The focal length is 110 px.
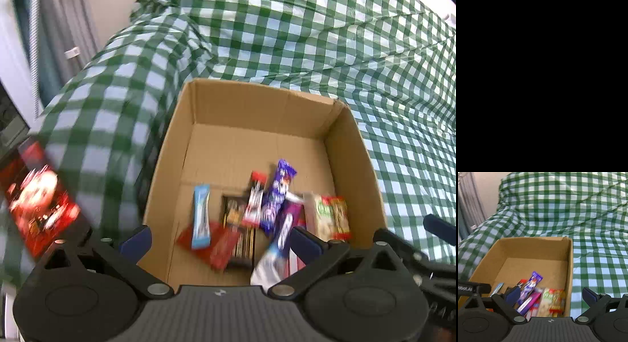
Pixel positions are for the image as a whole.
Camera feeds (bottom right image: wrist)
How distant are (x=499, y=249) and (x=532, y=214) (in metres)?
0.320

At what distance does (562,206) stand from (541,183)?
18.5cm

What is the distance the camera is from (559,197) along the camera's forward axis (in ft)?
1.718

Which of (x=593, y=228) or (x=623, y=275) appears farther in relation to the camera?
(x=593, y=228)

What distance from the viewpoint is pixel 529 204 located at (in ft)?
1.897

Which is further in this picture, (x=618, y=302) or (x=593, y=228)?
(x=593, y=228)

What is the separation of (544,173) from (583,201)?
27.2 cm

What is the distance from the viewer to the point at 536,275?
0.342 meters

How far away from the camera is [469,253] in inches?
13.28

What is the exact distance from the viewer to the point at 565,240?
340 mm

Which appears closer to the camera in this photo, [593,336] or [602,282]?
[593,336]

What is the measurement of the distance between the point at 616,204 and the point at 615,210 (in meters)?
0.041

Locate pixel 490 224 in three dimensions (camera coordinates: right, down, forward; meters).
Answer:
(-0.258, -0.163, 0.472)

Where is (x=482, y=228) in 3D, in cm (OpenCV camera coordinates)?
(-28.5, -13.7, 43.5)

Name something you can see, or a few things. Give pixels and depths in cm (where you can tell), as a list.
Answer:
- purple bar (532, 282): 32.5 cm
- open cardboard box (529, 243): 38.9 cm
- window (459, 209)
- red-ended nut bar (558, 300): 25.9 cm
- checked cloth (617, 252): 41.7 cm

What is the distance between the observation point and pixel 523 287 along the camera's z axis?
0.317 metres

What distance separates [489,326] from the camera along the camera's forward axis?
0.147 ft

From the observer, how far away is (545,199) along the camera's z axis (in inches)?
21.55
